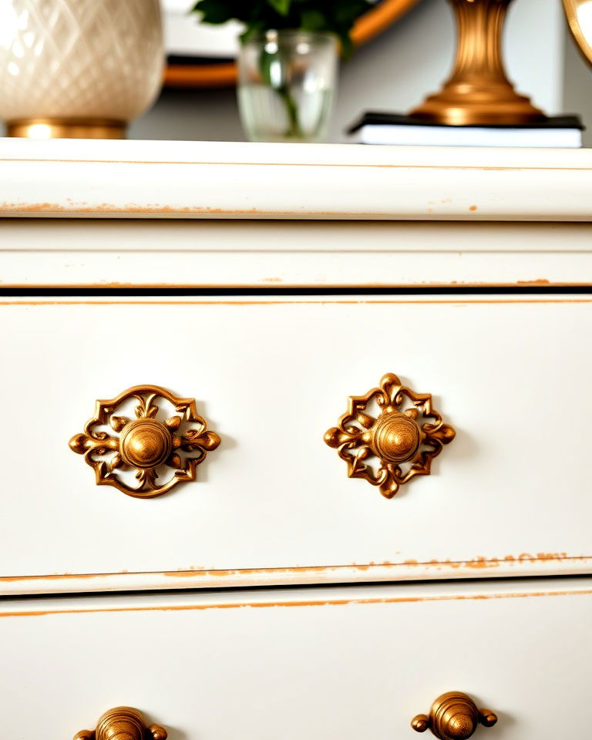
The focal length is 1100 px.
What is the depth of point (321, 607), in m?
0.822
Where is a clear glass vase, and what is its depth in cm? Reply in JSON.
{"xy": [287, 85], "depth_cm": 108.5}
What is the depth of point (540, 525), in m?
0.835
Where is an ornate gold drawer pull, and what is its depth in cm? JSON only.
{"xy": [144, 442], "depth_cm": 77.0}
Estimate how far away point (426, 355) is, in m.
0.816
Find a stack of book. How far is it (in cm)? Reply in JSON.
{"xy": [465, 133], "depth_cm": 93.0}
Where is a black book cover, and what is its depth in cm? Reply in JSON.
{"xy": [412, 120], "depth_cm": 93.2}
